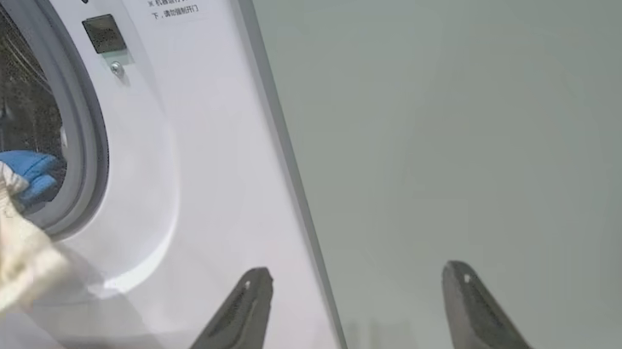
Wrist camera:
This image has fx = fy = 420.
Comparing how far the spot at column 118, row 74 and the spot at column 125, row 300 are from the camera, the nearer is the spot at column 118, row 74.
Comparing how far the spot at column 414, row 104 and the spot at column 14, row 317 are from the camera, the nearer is the spot at column 414, row 104.
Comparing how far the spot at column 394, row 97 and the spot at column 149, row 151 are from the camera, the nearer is the spot at column 394, row 97.
